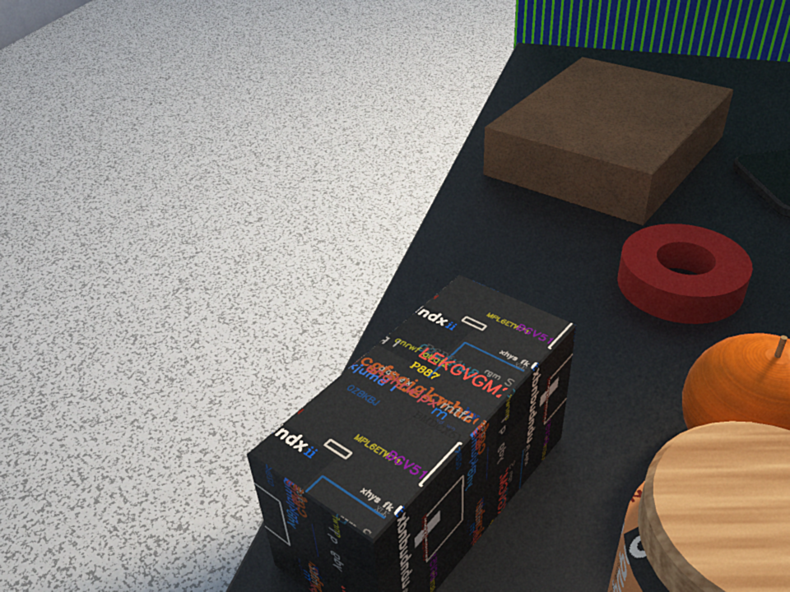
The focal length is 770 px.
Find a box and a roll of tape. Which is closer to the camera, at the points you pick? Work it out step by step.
Box: pixel (415, 445), depth ≈ 26.9 cm
Roll of tape: pixel (680, 289), depth ≈ 41.1 cm
Depths: 26.9 < 41.1
Closer to the camera: box
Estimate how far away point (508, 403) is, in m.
0.29
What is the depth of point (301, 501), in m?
0.26
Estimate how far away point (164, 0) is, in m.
3.08
